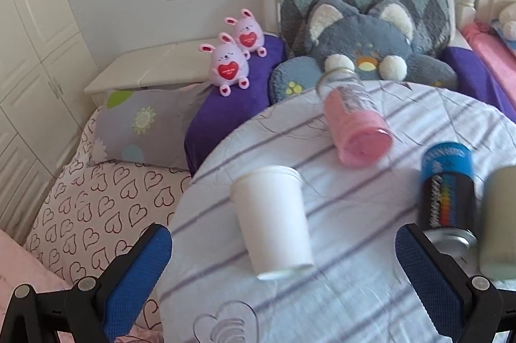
[request] If a depth image from this camera shows near things brighter, would the jar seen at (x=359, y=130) appear darker than the grey plush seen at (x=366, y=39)?
[reply] no
[request] In the horizontal range covered by the grey plush and the white paper cup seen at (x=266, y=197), is the white paper cup at the right or left end?
[reply] left
[request] Of the white paper cup or the grey plush, which one would someone be wrong to call the one on the left in this photo?
[reply] the grey plush
[request] If objects were handed over in order from the top of the image to the bottom, which of the white paper cup or the grey plush would be handed over first?
[reply] the grey plush
[request] If you kept only the pixel columns with index above width / 2, would the jar still be visible?
[reply] yes
[request] If a second camera were placed far out along the first camera's view direction, facing back at it, which object would it see as closer, the jar or the grey plush?
[reply] the grey plush
